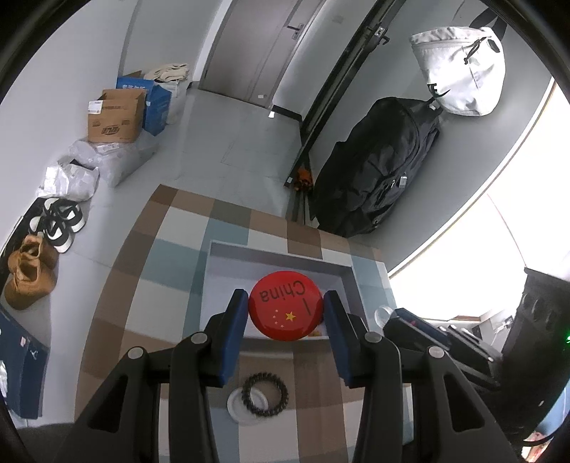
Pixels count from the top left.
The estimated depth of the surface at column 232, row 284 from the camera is 259 millimetres.
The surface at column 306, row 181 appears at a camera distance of 1195 millimetres.
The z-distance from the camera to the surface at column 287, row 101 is 2015 millimetres.
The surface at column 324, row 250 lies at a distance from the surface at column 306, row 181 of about 901 millimetres.
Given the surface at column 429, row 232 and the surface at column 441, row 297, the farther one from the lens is the surface at column 441, row 297.
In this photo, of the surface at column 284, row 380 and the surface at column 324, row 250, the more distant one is the surface at column 324, row 250.
